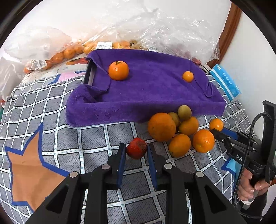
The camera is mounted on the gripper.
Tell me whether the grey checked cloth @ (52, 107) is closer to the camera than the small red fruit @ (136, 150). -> no
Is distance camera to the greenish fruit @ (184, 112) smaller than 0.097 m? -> no
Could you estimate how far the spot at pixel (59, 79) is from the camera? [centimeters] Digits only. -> 19.3
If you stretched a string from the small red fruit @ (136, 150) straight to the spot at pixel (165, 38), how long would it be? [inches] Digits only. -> 13.5
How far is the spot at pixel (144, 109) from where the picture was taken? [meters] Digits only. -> 0.152
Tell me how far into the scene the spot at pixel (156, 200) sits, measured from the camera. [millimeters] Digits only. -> 105
